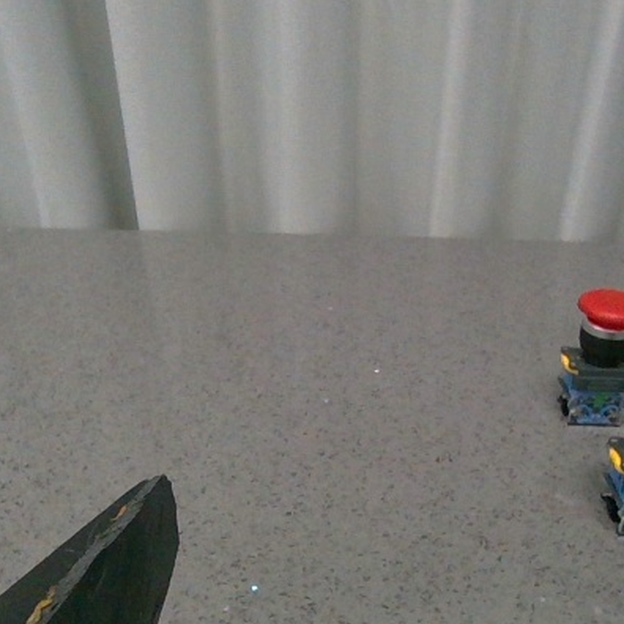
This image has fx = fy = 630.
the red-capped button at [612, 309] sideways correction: 5.2 in to the right
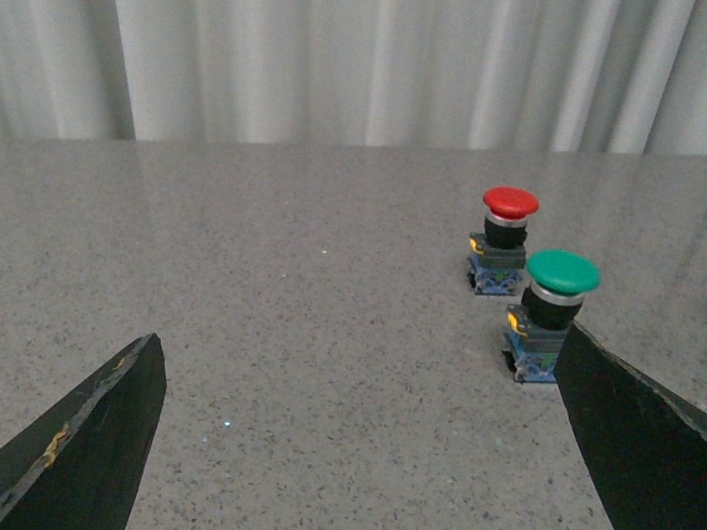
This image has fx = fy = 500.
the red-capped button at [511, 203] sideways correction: 5.3 in to the right
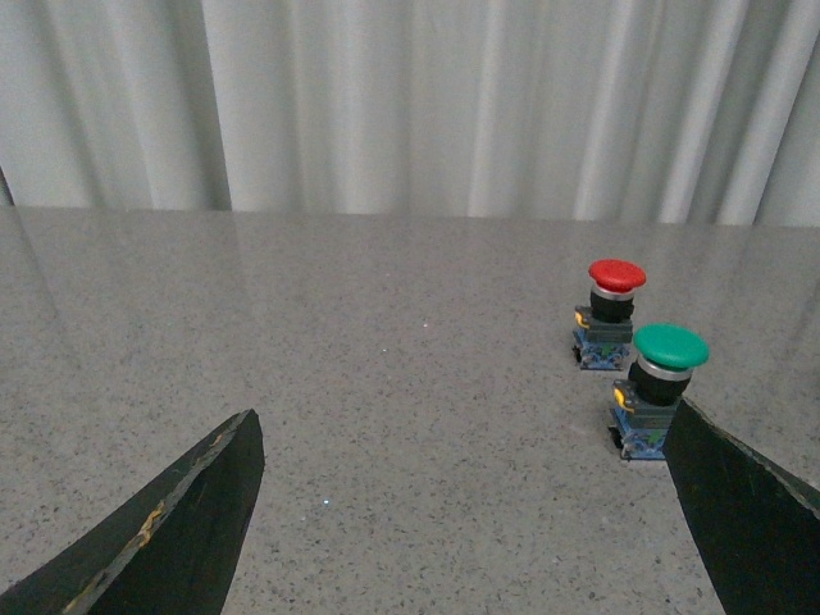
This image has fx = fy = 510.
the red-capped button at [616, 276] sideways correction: 5.2 in to the right
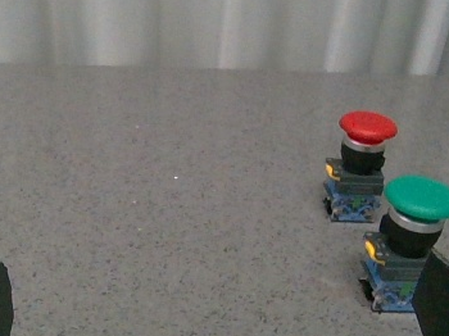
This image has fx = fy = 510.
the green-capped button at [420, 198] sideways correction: 5.1 in to the right
